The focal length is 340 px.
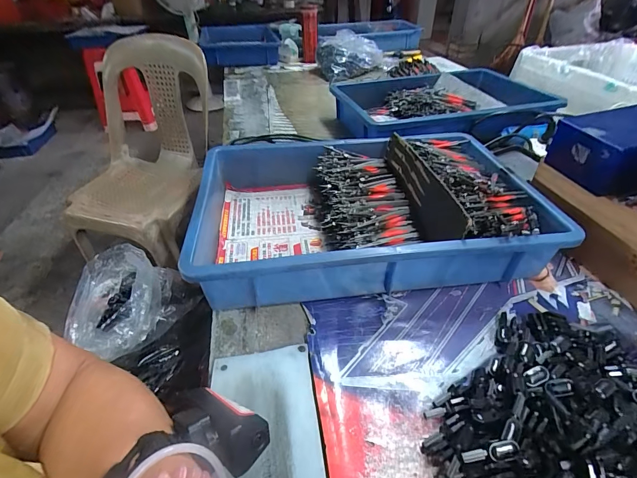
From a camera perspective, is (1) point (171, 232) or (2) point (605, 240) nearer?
(2) point (605, 240)

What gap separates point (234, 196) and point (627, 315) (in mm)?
543

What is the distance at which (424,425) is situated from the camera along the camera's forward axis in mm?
294

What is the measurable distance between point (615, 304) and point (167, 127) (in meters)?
1.29

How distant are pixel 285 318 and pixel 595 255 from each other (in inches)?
16.02

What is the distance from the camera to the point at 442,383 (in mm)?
327

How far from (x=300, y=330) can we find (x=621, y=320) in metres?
0.35

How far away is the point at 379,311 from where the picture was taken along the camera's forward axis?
392mm

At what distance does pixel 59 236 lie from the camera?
1.53m

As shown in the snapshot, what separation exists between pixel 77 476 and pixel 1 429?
62 mm

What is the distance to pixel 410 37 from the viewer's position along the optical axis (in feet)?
4.74

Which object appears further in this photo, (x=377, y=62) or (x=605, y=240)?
(x=377, y=62)

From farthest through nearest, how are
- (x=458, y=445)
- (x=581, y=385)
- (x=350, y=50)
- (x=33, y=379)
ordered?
(x=350, y=50)
(x=581, y=385)
(x=458, y=445)
(x=33, y=379)

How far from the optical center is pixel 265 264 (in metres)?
0.34

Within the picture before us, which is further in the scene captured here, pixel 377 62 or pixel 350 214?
pixel 377 62

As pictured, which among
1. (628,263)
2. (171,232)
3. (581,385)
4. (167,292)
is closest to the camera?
(581,385)

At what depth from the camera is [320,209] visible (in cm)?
53.0

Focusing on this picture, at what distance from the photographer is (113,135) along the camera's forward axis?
122.9cm

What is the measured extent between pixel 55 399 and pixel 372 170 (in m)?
0.45

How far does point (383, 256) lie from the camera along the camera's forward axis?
35.2cm

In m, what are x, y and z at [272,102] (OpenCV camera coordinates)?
(-0.132, -0.388, 0.978)

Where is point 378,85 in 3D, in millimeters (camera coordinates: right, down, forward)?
(148, -379, 849)

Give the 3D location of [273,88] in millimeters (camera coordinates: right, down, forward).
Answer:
(-141, -477, 1092)
